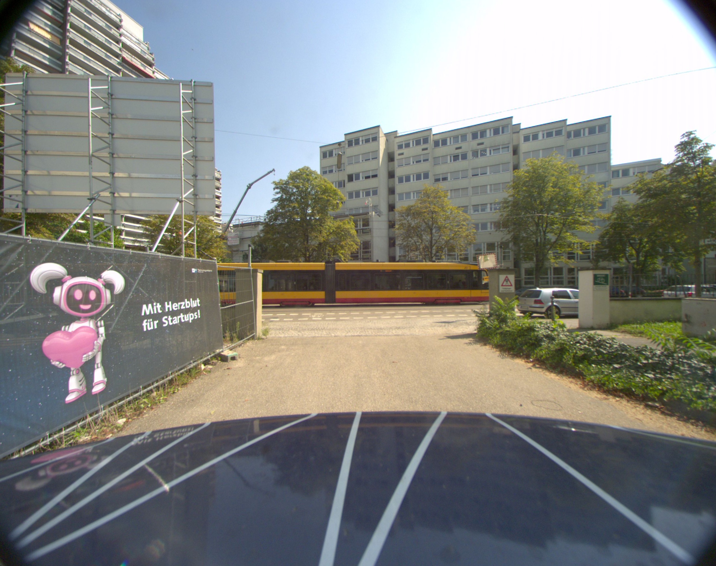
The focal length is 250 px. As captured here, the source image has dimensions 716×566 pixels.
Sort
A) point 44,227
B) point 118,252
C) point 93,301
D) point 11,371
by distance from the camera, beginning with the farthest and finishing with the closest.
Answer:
point 118,252
point 44,227
point 93,301
point 11,371

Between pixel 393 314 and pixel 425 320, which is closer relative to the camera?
pixel 425 320

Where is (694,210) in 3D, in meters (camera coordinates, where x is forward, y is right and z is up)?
(12.20, 16.26, 3.67)

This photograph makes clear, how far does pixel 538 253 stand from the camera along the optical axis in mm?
29435

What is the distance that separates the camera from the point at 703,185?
1211cm

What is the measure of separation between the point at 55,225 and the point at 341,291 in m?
14.8

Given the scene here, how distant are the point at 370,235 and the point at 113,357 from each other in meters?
33.0

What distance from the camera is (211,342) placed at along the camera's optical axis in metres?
4.79

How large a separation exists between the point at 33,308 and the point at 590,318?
11.4 m

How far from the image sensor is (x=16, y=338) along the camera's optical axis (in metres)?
2.12

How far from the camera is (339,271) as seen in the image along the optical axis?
18720 mm

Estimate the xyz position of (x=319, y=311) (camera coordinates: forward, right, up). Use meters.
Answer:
(16.71, -2.64, -1.67)

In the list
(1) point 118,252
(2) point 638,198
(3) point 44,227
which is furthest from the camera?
(1) point 118,252

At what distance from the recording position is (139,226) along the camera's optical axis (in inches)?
1976

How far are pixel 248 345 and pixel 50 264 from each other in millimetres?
4727

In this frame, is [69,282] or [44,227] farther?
[44,227]

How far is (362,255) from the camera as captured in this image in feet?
117

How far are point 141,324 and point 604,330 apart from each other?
11223 millimetres

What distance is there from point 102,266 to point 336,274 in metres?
15.9

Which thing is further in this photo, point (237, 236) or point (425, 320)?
point (237, 236)

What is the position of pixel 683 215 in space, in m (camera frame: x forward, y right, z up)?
(13.41, 17.30, 3.75)

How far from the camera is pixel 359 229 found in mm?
34899

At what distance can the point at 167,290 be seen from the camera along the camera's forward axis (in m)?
3.84
